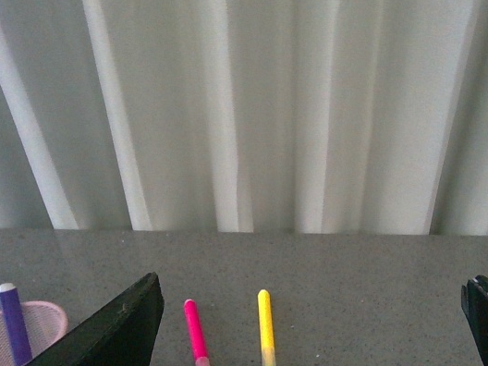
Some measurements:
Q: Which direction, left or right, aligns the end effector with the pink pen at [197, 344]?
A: Left.
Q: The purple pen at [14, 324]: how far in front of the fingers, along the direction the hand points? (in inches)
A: 6.1 in.
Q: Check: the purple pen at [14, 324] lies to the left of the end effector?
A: Yes.
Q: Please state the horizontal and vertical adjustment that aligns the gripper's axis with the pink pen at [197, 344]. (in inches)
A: 3.9 in left and 11.1 in down.
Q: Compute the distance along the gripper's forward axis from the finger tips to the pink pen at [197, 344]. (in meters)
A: 0.208 m.
